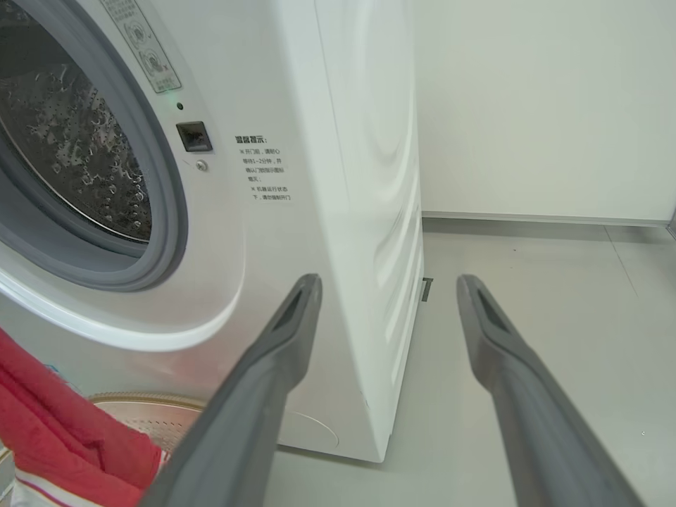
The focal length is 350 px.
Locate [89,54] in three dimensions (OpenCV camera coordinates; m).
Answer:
(-0.172, -0.137, 0.259)

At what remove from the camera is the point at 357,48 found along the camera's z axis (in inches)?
12.33

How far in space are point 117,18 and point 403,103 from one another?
372 millimetres

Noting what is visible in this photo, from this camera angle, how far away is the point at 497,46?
26.65 inches

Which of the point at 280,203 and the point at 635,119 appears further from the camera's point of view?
the point at 635,119

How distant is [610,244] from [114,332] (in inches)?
40.95

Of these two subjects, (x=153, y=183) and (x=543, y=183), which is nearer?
(x=153, y=183)

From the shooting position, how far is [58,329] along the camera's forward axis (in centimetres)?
48.4

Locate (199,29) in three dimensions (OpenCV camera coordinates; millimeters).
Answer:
(-79, -128, 212)

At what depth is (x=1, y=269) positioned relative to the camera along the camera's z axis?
18.64 inches

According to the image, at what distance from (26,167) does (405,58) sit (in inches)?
20.68

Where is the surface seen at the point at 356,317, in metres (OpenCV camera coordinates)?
(0.016, 0.061, 0.332)

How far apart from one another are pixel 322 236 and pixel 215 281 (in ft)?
0.494

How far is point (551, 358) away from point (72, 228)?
77.1 cm

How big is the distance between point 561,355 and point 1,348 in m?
0.728

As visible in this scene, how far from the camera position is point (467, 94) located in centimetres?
74.1

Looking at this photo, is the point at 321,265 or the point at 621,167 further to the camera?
the point at 621,167

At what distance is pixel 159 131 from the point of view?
28.1 centimetres

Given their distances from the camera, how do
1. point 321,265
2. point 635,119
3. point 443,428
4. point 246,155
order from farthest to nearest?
point 635,119 → point 443,428 → point 321,265 → point 246,155

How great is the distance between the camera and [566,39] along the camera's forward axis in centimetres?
63.1

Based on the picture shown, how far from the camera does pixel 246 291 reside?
0.321 metres

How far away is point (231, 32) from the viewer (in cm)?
20.9

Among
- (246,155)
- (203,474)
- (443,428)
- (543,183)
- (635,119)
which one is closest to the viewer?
(203,474)
